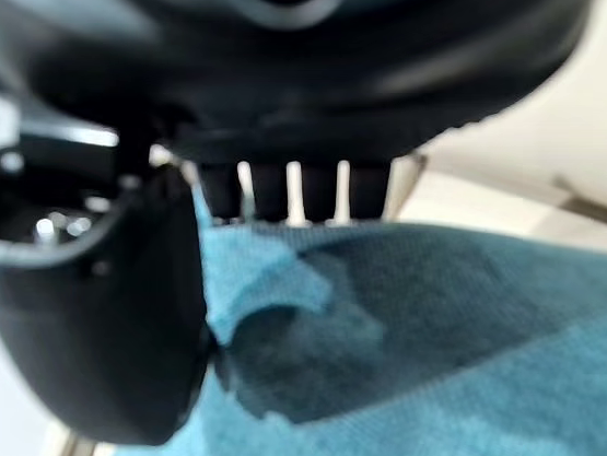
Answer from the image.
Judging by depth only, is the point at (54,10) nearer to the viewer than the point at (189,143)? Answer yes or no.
Yes
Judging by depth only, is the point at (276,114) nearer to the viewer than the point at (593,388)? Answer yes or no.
Yes
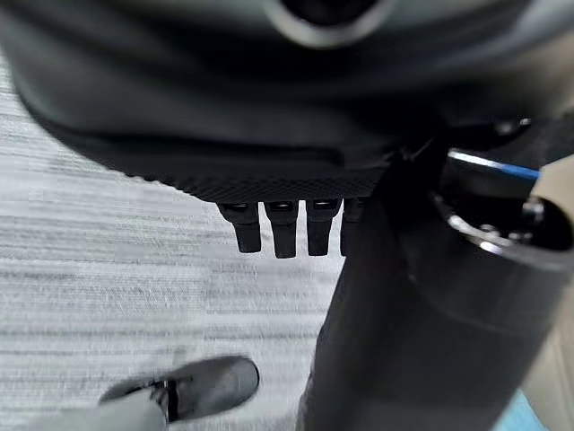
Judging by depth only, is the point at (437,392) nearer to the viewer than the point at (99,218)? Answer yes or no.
Yes
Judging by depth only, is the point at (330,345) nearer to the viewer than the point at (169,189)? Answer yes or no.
Yes
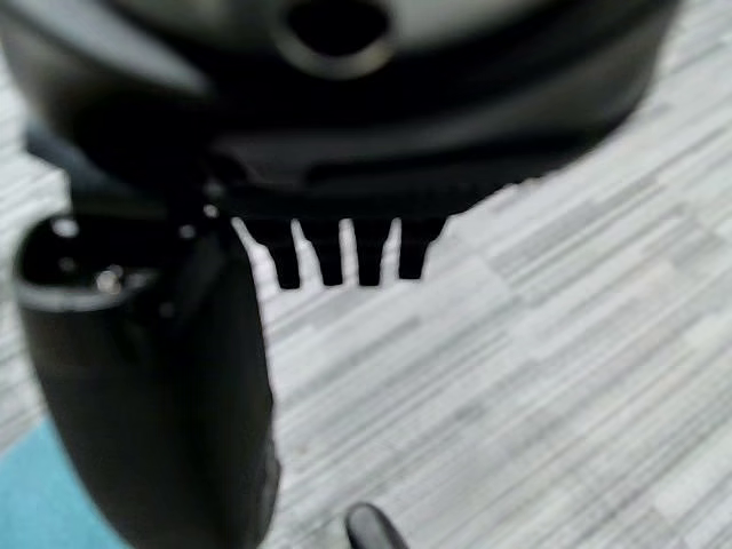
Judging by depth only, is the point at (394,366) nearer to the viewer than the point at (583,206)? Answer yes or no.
Yes
